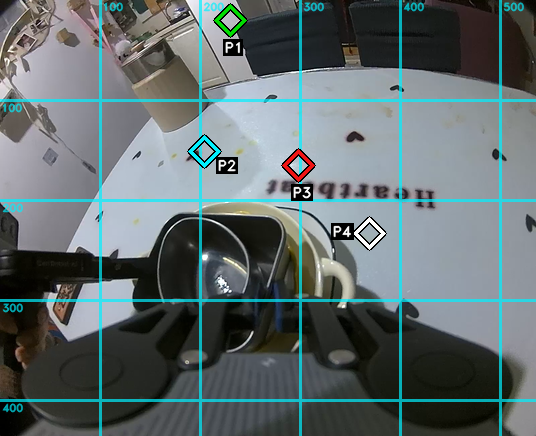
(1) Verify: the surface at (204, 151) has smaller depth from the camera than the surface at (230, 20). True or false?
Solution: true
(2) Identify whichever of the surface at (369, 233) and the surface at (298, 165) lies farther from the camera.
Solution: the surface at (298, 165)
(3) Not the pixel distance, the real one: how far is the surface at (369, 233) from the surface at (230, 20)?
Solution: 213.1 cm
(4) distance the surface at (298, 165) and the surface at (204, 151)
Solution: 20.5 cm
